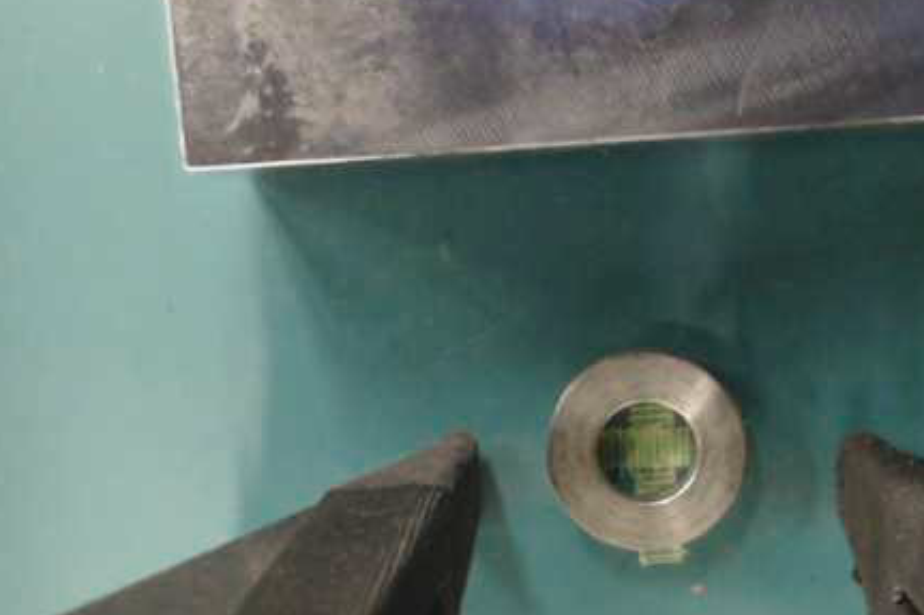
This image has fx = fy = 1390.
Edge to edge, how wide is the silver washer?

0.9 in.

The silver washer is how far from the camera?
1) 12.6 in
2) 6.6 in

2) 6.6 in

